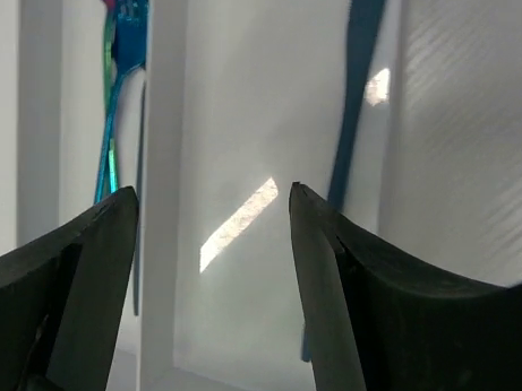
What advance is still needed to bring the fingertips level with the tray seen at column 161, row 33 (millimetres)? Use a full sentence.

The remaining forward travel before the fingers are even with the tray seen at column 161, row 33 is 87 millimeters.

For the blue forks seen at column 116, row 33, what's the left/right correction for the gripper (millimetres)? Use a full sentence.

The lateral offset of the blue forks seen at column 116, row 33 from the gripper fingertips is 52 millimeters left.

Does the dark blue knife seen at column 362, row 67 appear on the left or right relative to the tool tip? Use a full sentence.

In the photo, the dark blue knife seen at column 362, row 67 is found to the right of the gripper.

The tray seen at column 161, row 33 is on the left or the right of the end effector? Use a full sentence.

To line up with the tray seen at column 161, row 33, the gripper must shift left.

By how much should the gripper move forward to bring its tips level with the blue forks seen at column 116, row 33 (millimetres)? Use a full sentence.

In the gripper's forward direction, the gap from the tips to the blue forks seen at column 116, row 33 measures 109 millimeters.

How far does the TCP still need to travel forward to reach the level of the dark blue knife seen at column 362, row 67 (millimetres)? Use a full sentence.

To be level with the dark blue knife seen at column 362, row 67, the gripper must still advance 64 millimeters.

